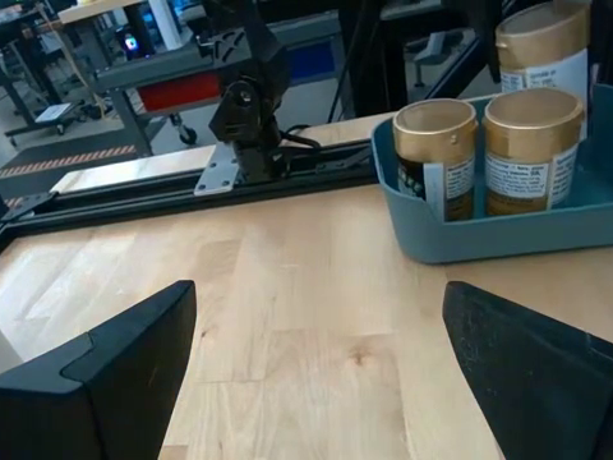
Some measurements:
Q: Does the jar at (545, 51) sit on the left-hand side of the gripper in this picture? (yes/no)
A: no
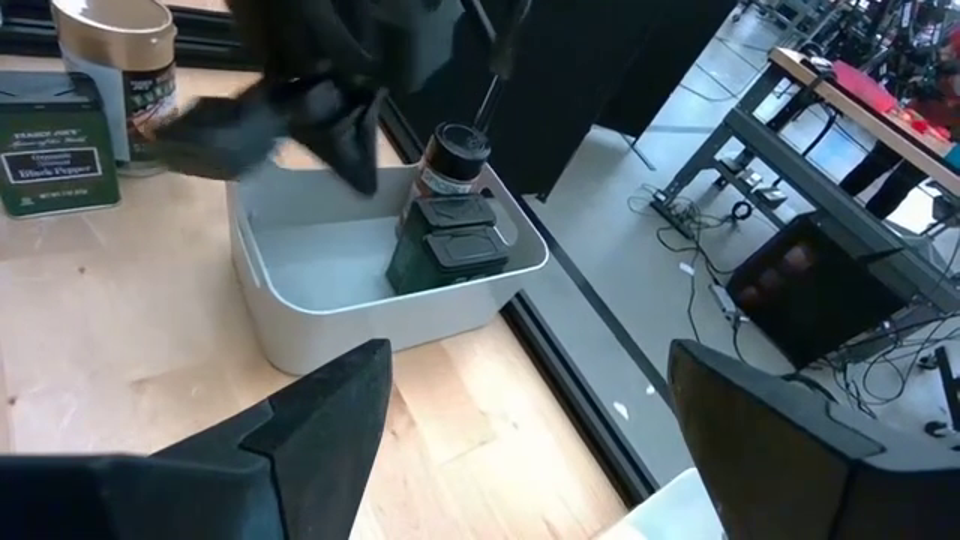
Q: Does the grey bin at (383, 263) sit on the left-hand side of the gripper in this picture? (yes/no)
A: yes
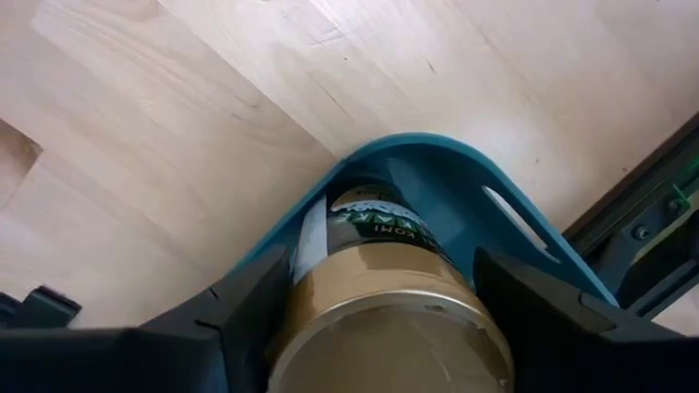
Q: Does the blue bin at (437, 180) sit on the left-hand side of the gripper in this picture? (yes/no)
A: no
